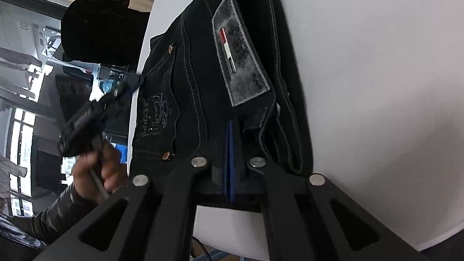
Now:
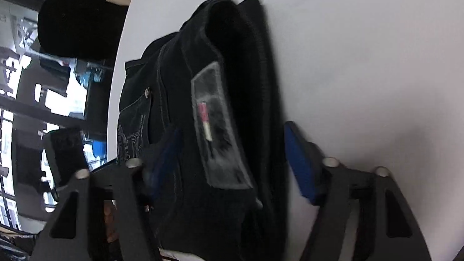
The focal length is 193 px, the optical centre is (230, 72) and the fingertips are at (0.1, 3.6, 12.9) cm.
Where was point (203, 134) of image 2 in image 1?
[224, 56]
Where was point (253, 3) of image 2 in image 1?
out of view
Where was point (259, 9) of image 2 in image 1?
out of view
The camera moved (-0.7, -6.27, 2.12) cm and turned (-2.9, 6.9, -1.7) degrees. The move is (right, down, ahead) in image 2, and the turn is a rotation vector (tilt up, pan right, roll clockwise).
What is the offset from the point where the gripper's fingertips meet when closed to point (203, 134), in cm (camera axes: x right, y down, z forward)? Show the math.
In image 1: (224, 56)
Lens distortion: small
Corrected for the turn = (224, 56) rotated by (2.9, -6.9, 1.7) degrees = (201, 45)
Shift in y = 45 - 134 = -89 px
Pixels from centre = 45 - 72 = -27 px
Depth = (focal length * move down - pixels from centre * move ahead) / shift = (193 * (-6.27) - (-27) * 2.12) / (-89) = (-1210.11 - (-57.24)) / (-89) = -1152.87 / (-89) = 13.0 cm
Right of the camera ~ -1.9 cm
Down from the camera ~ 4.3 cm
Offset = (right, down, depth) - fingertips = (-1.9, 4.3, 13.0) - (0.1, 3.6, 12.9) = (-2.0, 0.7, 0.1) cm
Between the fingers? yes
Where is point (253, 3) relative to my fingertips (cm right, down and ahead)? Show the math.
In image 1: out of view, so can't triangulate
Depth by eye ~ 17.0 cm
Right of the camera ~ 2.1 cm
Down from the camera ~ -6.4 cm
Offset = (right, down, depth) - fingertips = (2.1, -6.4, 17.0) - (0.1, 3.6, 12.9) = (2.0, -10.0, 4.1) cm
Between the fingers? no
